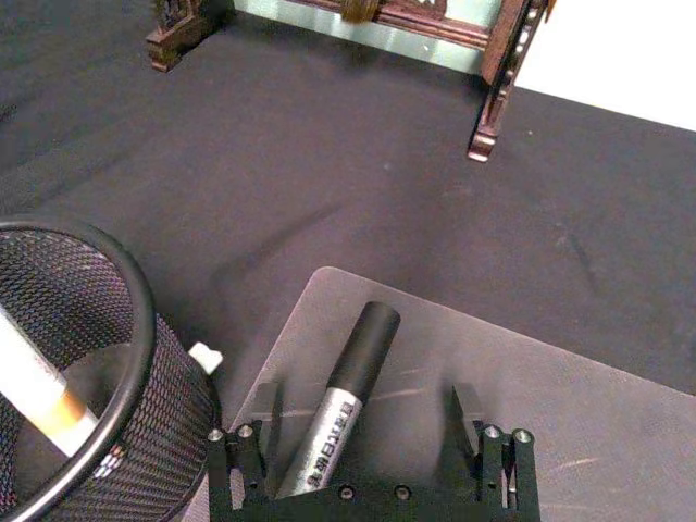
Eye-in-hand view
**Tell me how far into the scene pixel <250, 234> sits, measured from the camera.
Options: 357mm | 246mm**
246mm

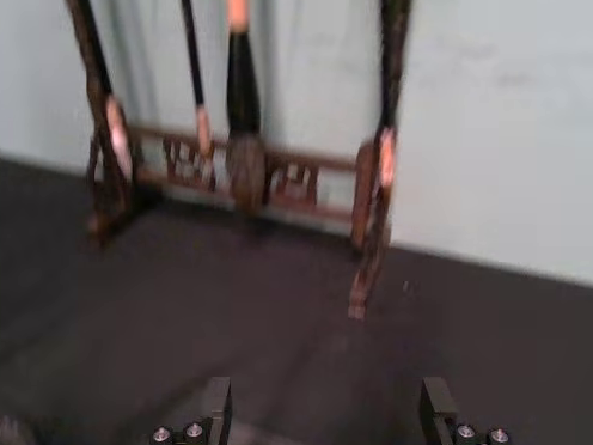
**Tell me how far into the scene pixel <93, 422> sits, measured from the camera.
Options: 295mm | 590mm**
295mm

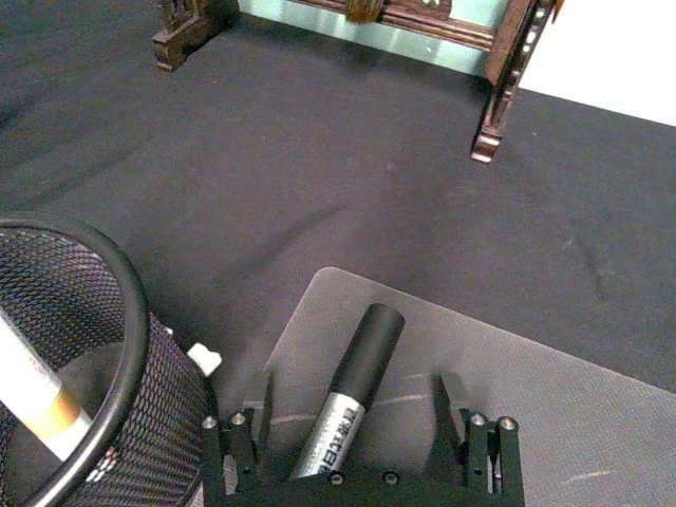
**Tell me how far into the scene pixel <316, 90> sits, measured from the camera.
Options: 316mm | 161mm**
316mm

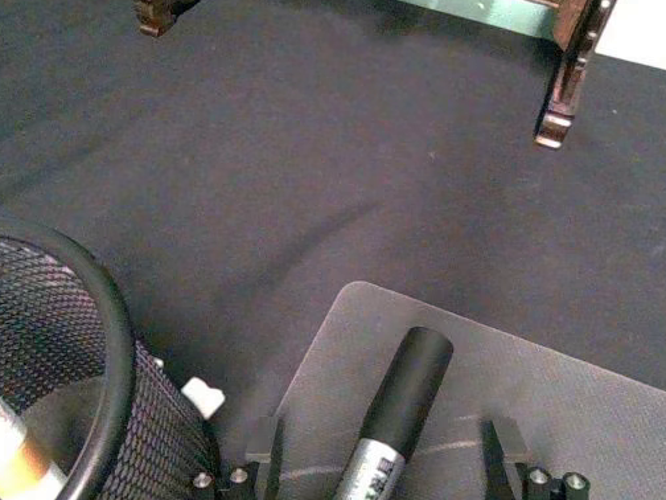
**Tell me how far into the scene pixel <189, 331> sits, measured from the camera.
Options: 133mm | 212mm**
212mm

